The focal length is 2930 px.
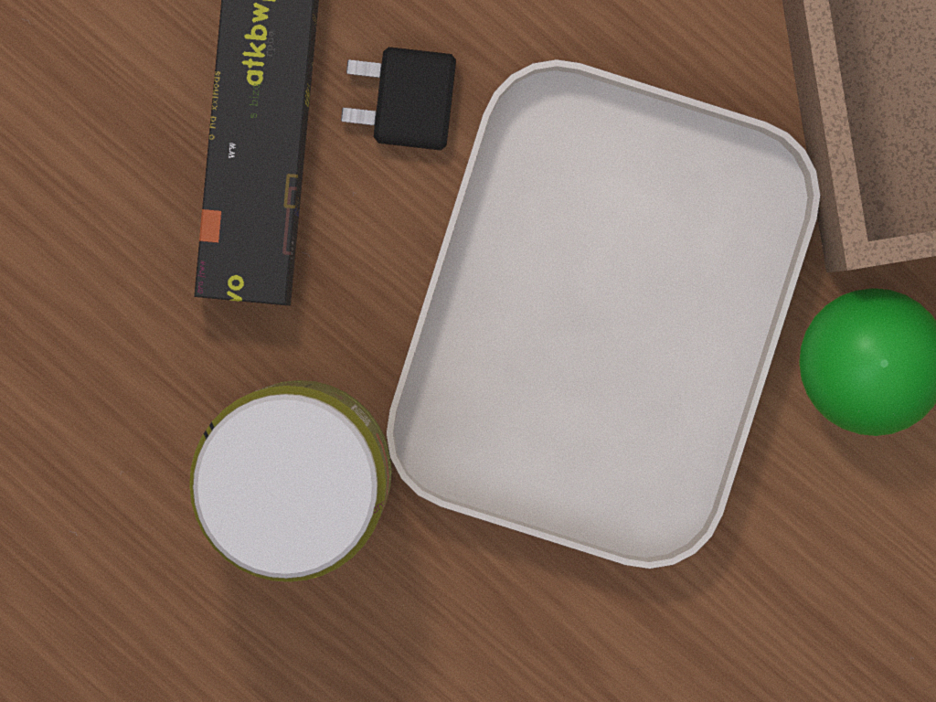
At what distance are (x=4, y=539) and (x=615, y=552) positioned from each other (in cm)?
28.3

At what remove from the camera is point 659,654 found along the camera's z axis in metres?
1.360

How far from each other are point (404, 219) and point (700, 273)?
139 mm

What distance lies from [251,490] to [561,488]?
0.588ft

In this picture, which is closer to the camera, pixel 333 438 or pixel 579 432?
pixel 333 438

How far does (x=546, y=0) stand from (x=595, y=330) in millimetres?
154

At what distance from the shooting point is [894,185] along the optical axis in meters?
1.354

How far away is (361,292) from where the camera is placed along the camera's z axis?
1358 mm

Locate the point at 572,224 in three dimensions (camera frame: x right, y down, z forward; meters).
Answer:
(0.048, -0.058, 1.354)

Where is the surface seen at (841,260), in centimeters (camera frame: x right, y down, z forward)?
(16.5, -4.0, 129.7)

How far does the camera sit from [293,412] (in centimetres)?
123.7

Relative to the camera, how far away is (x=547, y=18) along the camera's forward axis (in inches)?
53.37

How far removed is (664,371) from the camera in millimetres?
1355

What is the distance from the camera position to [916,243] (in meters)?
1.282

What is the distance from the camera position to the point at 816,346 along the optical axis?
4.290 feet

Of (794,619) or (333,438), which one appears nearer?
(333,438)

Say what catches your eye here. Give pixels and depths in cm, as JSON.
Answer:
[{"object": "plug", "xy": [408, 98], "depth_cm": 133.7}, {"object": "jar", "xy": [291, 480], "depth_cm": 123.7}]
